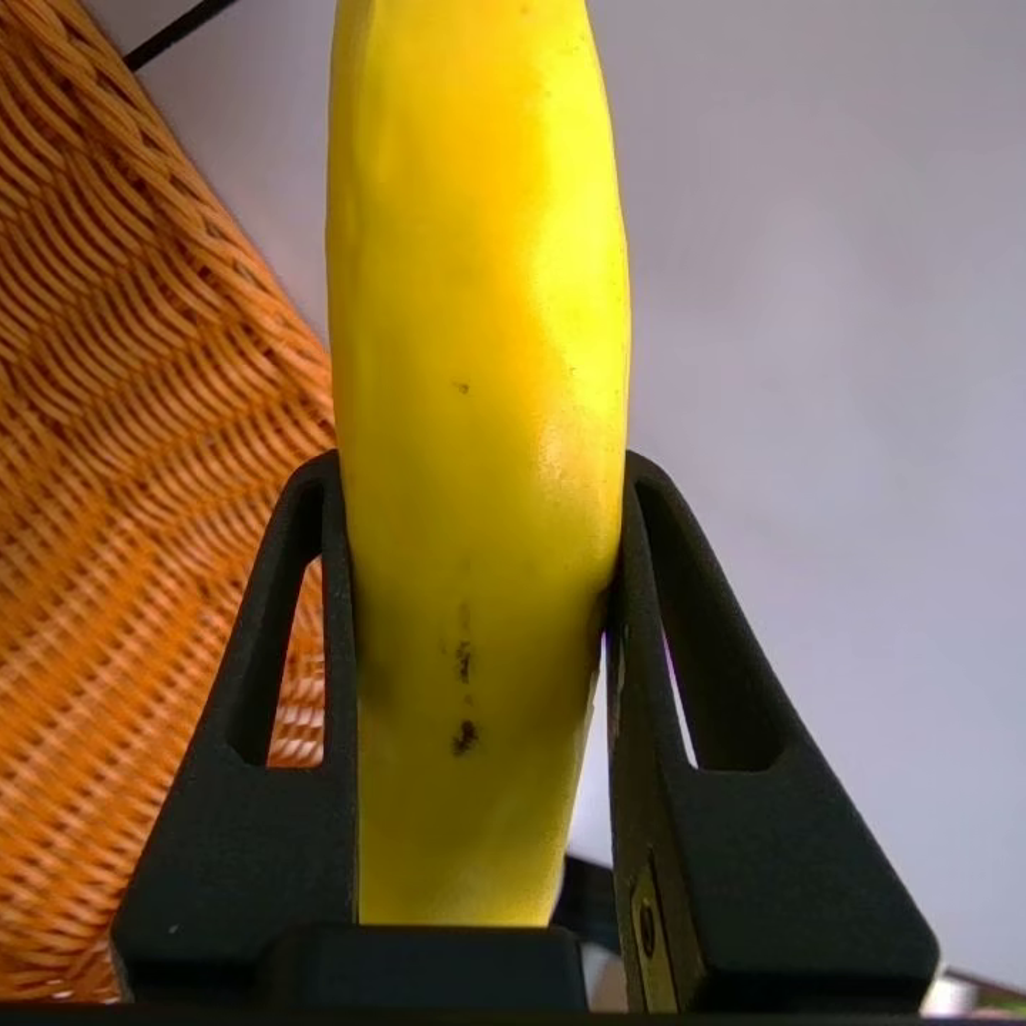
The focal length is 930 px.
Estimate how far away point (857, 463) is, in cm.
21.5
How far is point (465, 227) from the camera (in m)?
0.09
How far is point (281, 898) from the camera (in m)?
0.07
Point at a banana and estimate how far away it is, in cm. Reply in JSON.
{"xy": [476, 232], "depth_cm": 8.8}
